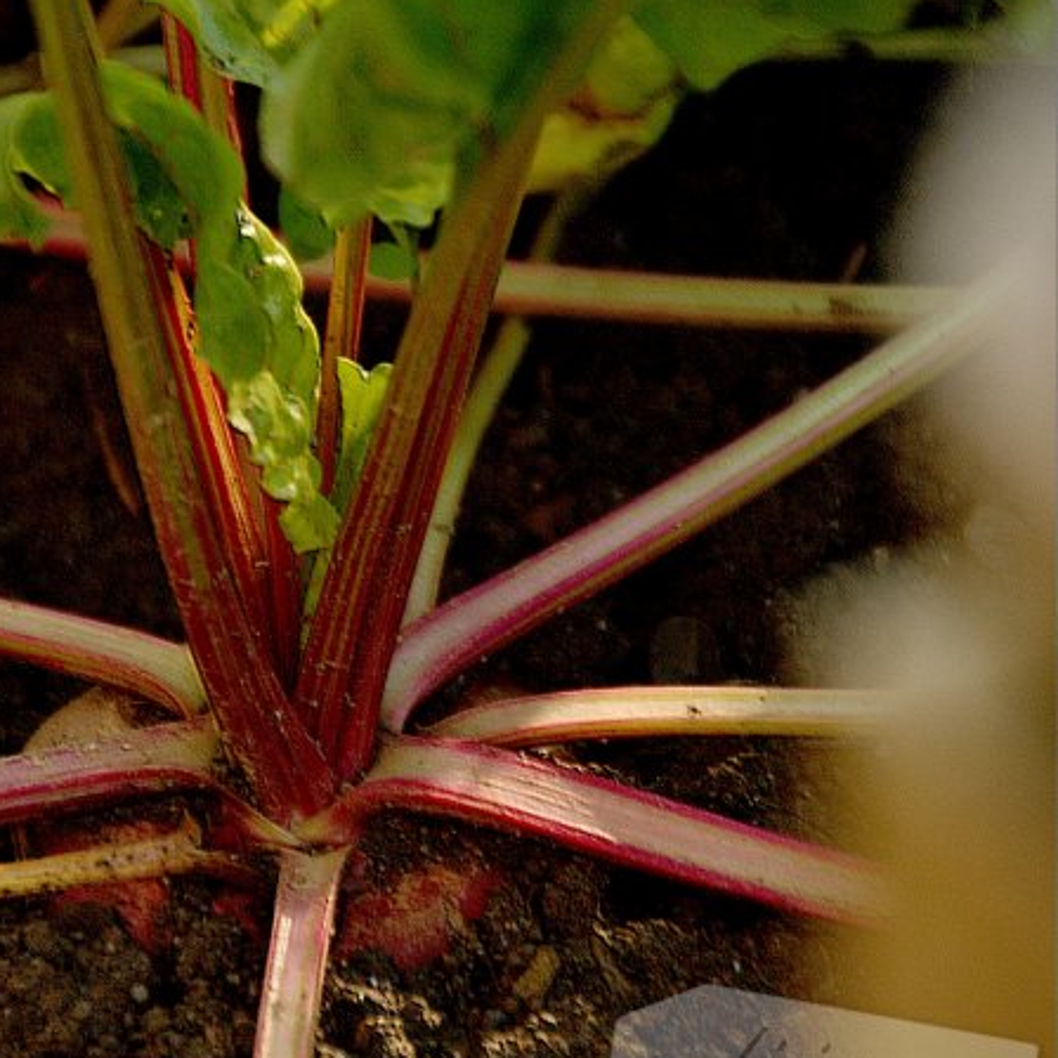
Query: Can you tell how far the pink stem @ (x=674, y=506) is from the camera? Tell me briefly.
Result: Relative to the camera, the pink stem @ (x=674, y=506) sits at a depth of 50.8 cm.
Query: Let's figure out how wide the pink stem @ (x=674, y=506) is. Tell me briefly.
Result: The estimated width of the pink stem @ (x=674, y=506) is 1.2 cm.
